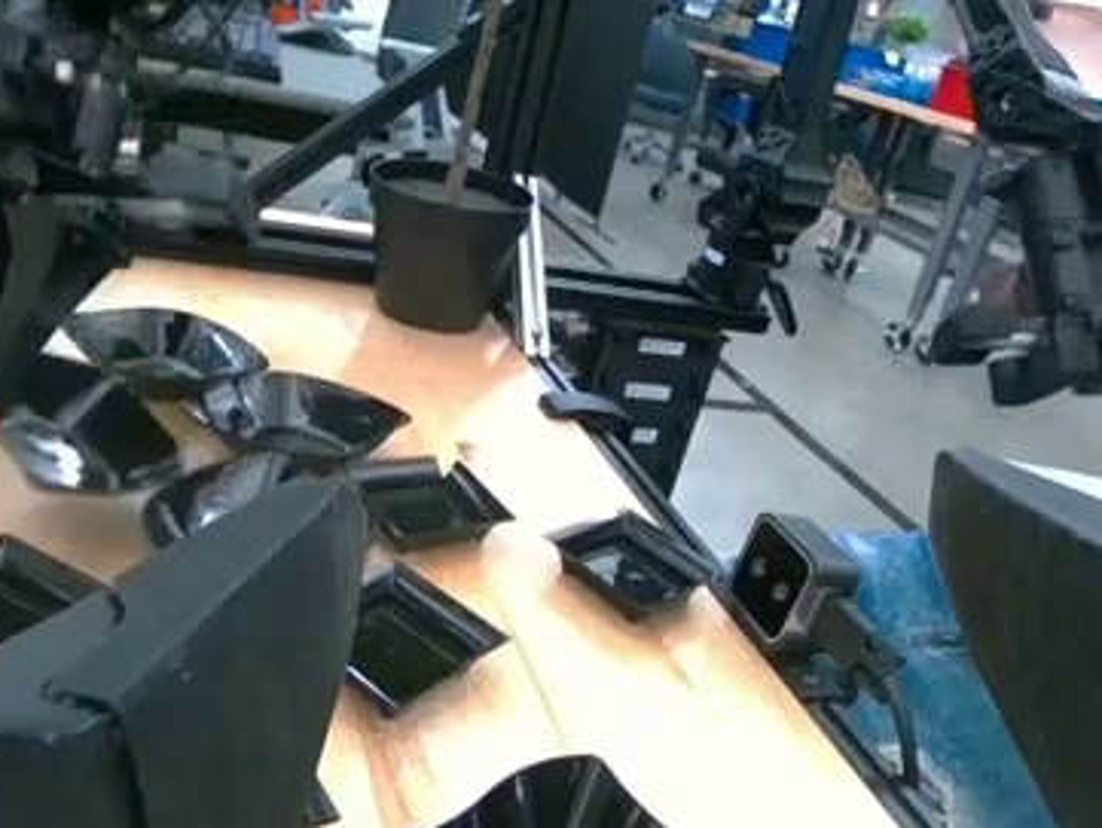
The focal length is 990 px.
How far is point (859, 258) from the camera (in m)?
4.134
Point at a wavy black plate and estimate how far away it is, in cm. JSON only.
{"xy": [169, 352], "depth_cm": 48.0}
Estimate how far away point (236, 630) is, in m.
0.074
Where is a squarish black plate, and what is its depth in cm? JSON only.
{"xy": [285, 410], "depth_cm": 47.1}
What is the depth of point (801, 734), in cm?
38.7
